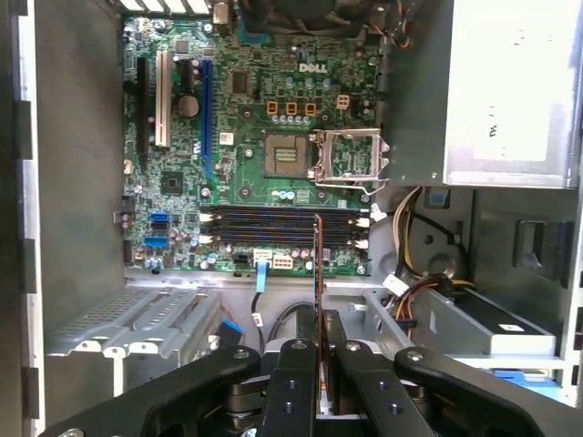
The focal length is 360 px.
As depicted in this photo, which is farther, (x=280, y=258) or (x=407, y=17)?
(x=280, y=258)

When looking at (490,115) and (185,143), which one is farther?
(185,143)

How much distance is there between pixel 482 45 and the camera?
207mm

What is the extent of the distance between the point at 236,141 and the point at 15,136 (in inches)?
7.33

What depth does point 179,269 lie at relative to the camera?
0.36 m

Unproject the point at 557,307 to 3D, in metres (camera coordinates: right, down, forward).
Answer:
(0.168, 0.054, 0.225)

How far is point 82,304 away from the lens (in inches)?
11.52

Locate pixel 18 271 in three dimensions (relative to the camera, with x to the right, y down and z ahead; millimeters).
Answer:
(-157, 28, 204)

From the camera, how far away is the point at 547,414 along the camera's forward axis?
77 mm

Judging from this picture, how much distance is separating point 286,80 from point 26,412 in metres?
0.32

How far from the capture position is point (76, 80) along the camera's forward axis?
27.7 cm

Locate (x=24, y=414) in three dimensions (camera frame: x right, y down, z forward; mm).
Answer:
(-159, 114, 211)

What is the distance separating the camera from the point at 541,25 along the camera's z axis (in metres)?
0.21

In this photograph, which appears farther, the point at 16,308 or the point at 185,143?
the point at 185,143

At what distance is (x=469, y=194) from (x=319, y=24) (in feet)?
0.74

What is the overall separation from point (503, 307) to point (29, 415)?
340 millimetres

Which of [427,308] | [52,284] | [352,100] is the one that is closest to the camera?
[52,284]

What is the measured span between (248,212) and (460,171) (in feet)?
0.66

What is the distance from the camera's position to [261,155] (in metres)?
0.35

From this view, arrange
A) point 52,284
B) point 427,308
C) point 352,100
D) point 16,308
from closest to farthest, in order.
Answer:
point 16,308 → point 52,284 → point 427,308 → point 352,100

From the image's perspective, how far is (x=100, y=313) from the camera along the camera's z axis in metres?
0.29

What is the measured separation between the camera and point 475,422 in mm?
87

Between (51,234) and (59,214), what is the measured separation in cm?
1.7
